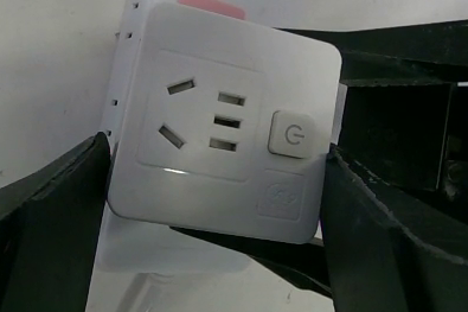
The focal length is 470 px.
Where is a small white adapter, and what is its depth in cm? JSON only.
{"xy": [224, 146], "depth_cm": 13.3}
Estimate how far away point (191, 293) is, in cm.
23.7
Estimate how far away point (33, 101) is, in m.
0.192
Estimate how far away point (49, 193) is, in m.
0.098
